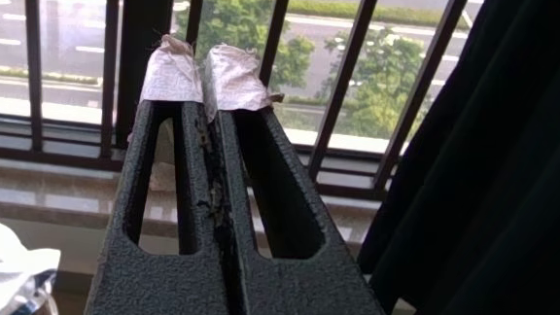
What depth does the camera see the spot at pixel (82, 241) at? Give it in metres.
1.247 metres

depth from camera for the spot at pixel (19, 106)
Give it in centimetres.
113.5 centimetres

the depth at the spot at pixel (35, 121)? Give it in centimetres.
107.7 centimetres

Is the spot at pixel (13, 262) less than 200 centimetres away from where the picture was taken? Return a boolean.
true

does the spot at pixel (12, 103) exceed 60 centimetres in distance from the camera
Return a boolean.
true

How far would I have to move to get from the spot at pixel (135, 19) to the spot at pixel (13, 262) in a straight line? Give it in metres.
0.418 metres

